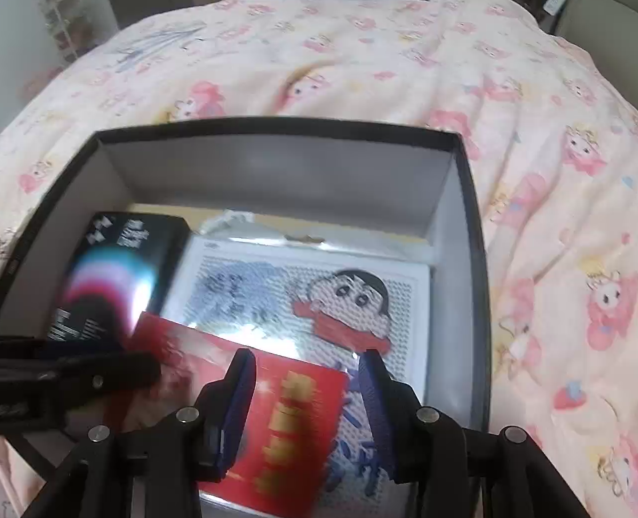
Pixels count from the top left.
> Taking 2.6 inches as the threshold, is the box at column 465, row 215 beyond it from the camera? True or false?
True
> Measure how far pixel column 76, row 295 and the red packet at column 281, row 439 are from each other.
Around 7.3 inches
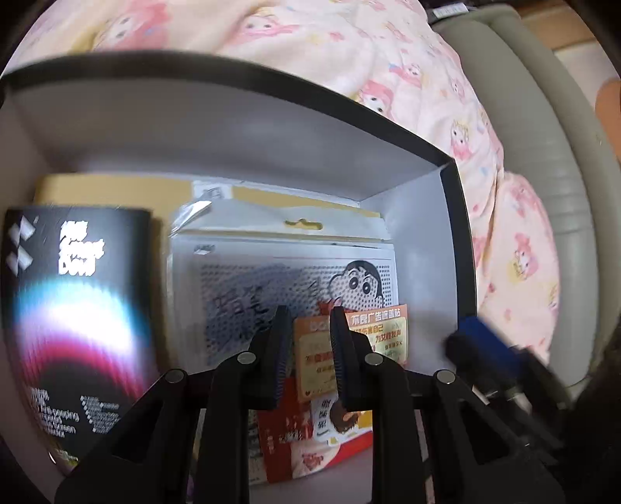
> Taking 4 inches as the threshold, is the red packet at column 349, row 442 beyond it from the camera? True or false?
True
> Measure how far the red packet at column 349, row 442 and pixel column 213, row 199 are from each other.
Around 7.8 inches
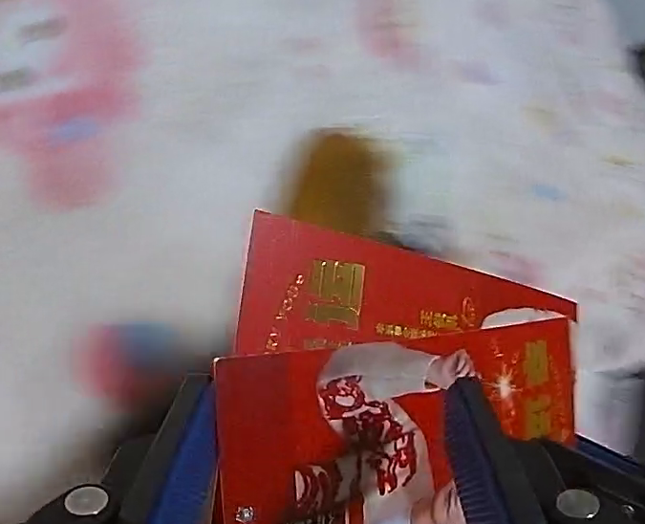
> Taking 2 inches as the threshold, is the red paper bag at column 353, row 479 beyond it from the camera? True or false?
True
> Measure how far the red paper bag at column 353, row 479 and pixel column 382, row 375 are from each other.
Around 0.9 inches
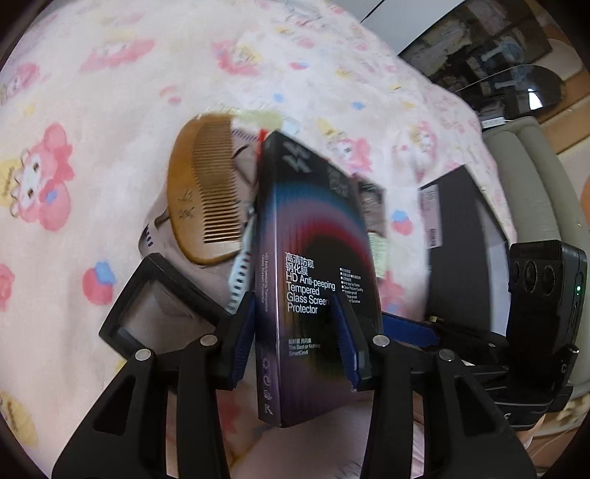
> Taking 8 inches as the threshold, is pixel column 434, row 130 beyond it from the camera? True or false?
True
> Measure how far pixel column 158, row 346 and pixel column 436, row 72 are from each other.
Around 86.5 inches
